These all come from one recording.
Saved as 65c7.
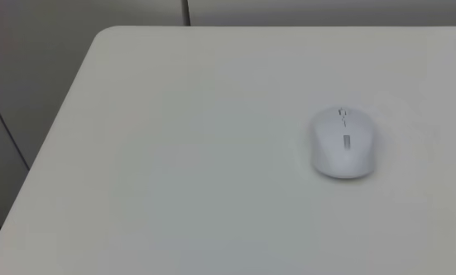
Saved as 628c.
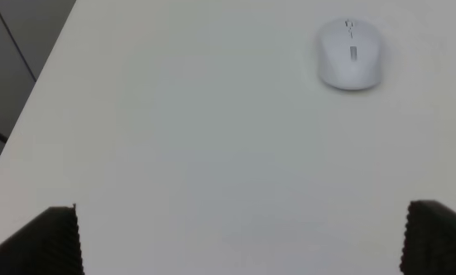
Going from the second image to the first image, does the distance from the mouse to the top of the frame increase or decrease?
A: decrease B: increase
B
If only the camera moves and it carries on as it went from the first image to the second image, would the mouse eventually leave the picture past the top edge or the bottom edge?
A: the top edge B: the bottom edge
A
